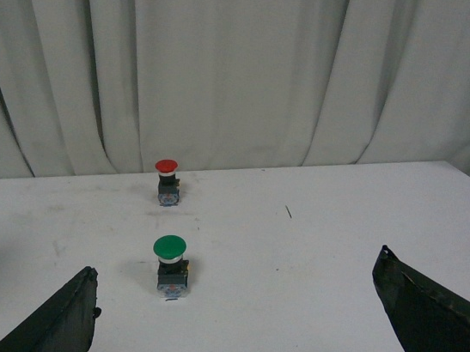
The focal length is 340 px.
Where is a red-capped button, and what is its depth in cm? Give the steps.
Pixel: (165, 166)
Edges: (155, 166), (177, 166)
Apparent size = 177 − 155 = 22 px
Physical size ≈ 3.7 cm
Depth = focal length × physical size ÷ apparent size = 340 × 3.7 ÷ 22 = 57.2 cm
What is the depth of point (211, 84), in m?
0.595
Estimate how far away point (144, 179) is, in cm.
68.5
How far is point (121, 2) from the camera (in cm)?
51.7
